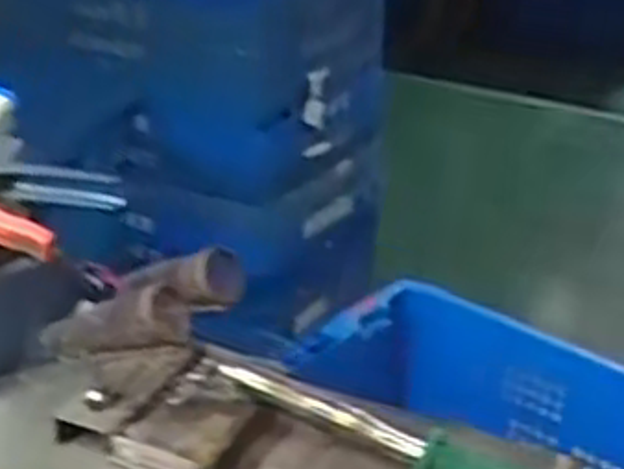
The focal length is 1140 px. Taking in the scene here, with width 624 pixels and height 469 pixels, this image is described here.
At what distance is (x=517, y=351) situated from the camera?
1.192 metres

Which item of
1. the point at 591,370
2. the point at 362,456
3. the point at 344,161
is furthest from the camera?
the point at 344,161

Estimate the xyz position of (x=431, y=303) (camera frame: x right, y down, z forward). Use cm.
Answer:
(12.7, 7.4, 122.0)

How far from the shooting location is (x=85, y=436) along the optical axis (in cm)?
64.8

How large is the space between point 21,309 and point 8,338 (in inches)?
0.86

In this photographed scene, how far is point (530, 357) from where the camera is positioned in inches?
46.68

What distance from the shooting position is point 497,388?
1.189 meters

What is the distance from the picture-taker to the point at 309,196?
1.917 m

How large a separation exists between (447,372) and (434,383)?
1.8 centimetres

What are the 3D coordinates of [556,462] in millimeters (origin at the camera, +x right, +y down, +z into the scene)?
(142, 132, 658)

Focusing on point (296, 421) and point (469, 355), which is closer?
point (296, 421)

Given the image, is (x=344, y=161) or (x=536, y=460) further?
(x=344, y=161)

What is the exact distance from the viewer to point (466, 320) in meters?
1.195

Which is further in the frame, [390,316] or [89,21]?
[89,21]

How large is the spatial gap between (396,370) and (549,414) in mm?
165

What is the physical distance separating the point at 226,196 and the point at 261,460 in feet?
4.029

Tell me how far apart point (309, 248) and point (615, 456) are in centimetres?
91.7

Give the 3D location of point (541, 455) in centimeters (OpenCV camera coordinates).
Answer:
(13.3, 12.8, 65.7)

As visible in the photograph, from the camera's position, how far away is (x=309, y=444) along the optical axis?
65.3cm

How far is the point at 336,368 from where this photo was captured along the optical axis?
46.11 inches

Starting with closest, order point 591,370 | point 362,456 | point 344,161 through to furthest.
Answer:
point 362,456 → point 591,370 → point 344,161

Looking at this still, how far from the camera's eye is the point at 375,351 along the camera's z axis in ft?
3.929

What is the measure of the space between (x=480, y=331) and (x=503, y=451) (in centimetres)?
54.6
